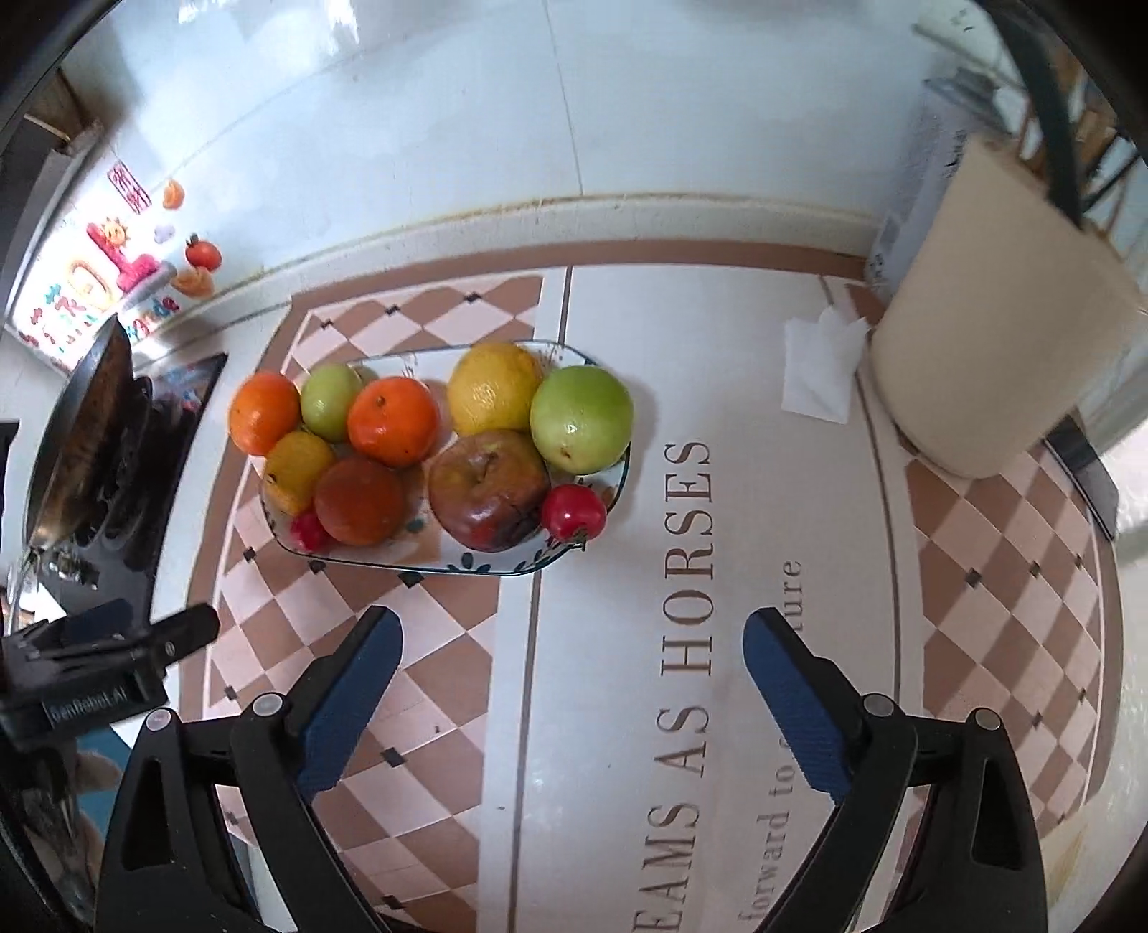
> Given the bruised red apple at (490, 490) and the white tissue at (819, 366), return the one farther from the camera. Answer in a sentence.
Between the bruised red apple at (490, 490) and the white tissue at (819, 366), the one lying at greater depth is the white tissue.
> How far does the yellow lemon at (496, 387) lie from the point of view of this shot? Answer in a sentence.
The yellow lemon at (496, 387) lies at roughly 239 mm from the camera.
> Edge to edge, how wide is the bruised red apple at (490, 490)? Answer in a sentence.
Measured across, the bruised red apple at (490, 490) comes to 64 mm.
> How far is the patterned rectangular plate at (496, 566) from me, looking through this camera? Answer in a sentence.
The patterned rectangular plate at (496, 566) lies at roughly 237 mm from the camera.
